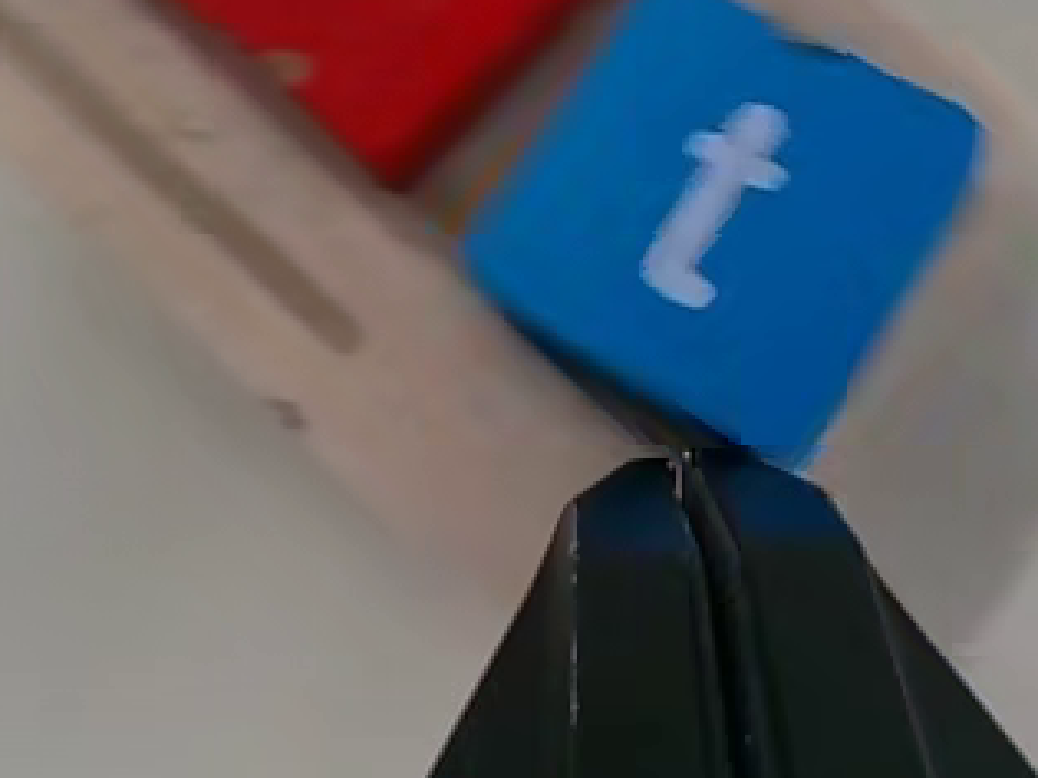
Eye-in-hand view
Q1. Does the right half of the photo contain more or less of the blue block located at (x=736, y=196) than the left half? Answer in JSON.
A1. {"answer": "more"}

Q2. Ignoring the half of the frame that the blue block located at (x=736, y=196) is missing from, which half remains to look at, right or left? Answer in JSON.
A2. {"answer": "right"}

